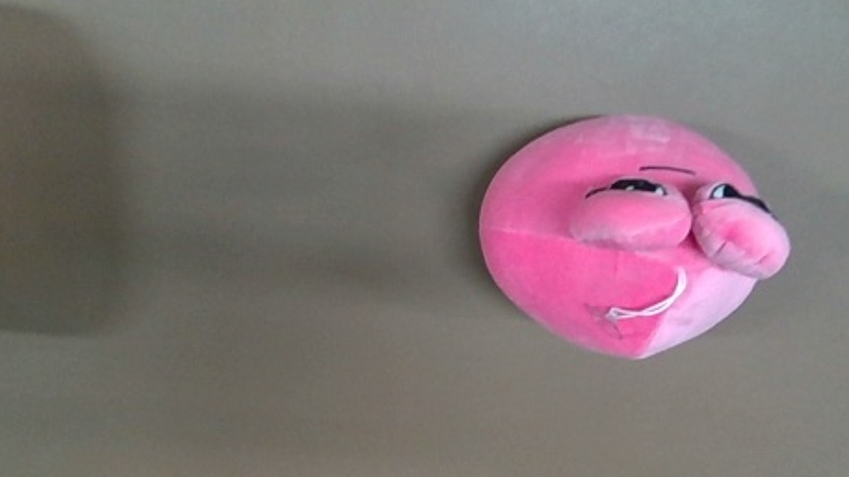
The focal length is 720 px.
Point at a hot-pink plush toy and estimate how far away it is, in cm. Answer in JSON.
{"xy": [625, 231], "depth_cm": 35.0}
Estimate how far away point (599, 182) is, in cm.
41.0
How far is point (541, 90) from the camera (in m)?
0.507
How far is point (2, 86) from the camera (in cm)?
51.8
